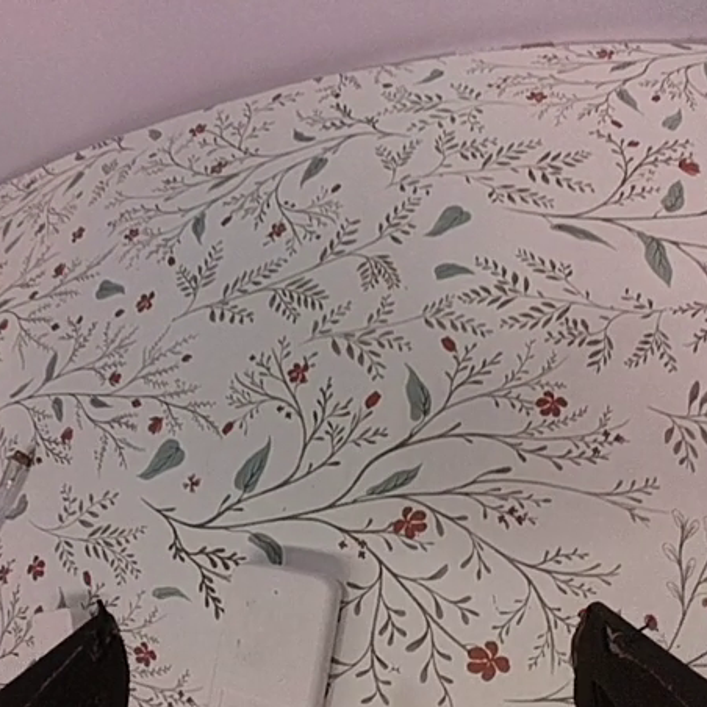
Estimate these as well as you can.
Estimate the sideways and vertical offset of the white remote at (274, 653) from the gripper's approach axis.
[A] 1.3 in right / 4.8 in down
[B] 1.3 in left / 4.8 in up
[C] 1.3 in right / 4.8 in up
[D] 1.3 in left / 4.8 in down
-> D
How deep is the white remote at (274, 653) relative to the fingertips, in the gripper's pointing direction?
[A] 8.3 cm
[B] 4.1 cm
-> A
